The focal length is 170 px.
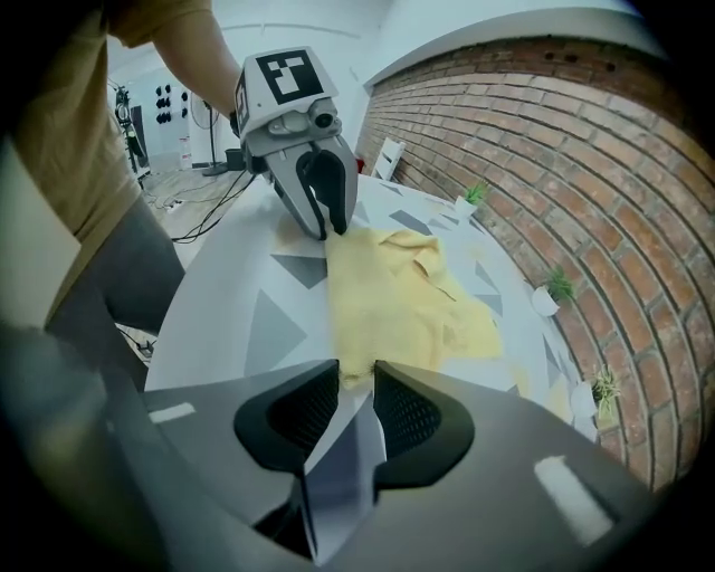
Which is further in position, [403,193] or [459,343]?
[403,193]

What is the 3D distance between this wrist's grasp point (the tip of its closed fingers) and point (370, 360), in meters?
0.018

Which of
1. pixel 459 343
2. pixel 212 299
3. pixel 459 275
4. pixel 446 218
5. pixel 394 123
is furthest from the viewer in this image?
pixel 394 123

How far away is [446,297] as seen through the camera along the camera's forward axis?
18.0cm

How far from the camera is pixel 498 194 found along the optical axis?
0.377 meters

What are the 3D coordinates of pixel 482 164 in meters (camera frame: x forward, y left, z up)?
(0.416, -0.405, 0.375)

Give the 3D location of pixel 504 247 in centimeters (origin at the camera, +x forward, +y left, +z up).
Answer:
(37.4, -40.0, 8.5)

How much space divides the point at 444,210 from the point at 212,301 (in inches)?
20.58

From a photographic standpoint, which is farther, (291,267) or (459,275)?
(459,275)

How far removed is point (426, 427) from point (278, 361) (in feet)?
0.307

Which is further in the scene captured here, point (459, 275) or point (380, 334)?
point (459, 275)

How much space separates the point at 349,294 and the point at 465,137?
0.750m

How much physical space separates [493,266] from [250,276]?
40.6cm

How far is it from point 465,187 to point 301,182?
60.0 centimetres

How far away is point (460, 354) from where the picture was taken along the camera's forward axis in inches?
5.52

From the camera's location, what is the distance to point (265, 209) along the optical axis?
0.206 meters

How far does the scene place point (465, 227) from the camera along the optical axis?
1.287ft

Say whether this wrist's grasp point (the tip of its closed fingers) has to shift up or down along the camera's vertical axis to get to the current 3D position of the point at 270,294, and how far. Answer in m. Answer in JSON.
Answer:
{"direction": "up", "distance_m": 0.040}

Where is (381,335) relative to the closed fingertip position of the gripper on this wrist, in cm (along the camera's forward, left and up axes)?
(1.9, -2.4, 0.9)

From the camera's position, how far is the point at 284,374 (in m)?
0.074

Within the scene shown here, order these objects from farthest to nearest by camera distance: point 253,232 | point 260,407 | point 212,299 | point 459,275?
point 459,275 > point 253,232 > point 212,299 > point 260,407

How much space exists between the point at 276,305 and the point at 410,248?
0.564 feet

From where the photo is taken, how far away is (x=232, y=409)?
40 mm

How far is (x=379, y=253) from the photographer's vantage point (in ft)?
0.626

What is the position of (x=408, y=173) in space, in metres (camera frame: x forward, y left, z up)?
(0.838, -0.277, 0.591)

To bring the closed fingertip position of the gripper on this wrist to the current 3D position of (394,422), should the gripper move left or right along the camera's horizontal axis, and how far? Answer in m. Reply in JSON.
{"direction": "right", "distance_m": 0.027}

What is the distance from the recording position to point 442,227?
33.4cm
